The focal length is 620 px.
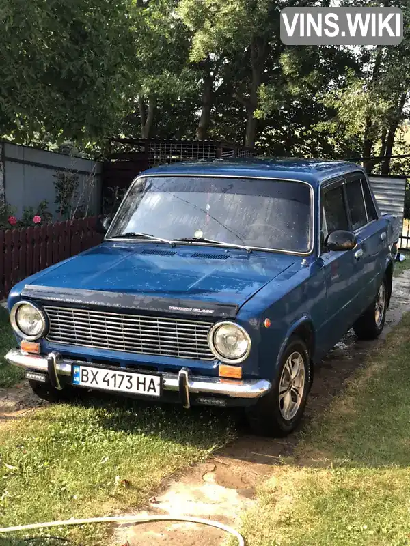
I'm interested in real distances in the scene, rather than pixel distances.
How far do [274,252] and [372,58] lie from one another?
18.2 metres

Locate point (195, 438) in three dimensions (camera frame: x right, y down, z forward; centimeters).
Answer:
(-7, 116, 436)

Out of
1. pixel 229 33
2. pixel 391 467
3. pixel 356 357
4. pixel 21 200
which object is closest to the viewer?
pixel 391 467

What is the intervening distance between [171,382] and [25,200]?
8712 millimetres

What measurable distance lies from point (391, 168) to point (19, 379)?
22.2m

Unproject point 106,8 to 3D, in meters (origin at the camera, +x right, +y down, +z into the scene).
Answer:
(-1.53, -4.13, 9.72)

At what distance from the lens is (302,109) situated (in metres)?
24.8

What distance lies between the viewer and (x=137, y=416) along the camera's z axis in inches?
185

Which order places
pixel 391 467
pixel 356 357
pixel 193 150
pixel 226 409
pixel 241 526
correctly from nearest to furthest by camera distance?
pixel 241 526 < pixel 391 467 < pixel 226 409 < pixel 356 357 < pixel 193 150

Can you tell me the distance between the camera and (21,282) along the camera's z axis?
4.53 meters

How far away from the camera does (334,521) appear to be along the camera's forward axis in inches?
133

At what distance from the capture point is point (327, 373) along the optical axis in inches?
236

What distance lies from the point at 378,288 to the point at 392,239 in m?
0.85

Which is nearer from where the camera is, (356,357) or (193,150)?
(356,357)

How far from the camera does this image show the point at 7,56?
8711 millimetres

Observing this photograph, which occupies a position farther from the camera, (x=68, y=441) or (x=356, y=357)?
(x=356, y=357)

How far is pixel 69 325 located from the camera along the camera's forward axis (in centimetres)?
425

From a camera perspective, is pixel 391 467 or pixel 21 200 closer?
pixel 391 467

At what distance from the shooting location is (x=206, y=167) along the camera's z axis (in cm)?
548

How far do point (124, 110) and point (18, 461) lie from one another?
11860 millimetres

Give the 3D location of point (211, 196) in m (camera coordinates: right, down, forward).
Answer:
(0.05, -0.64, 5.16)

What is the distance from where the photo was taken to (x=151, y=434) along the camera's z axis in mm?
4391

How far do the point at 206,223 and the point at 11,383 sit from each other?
2208mm
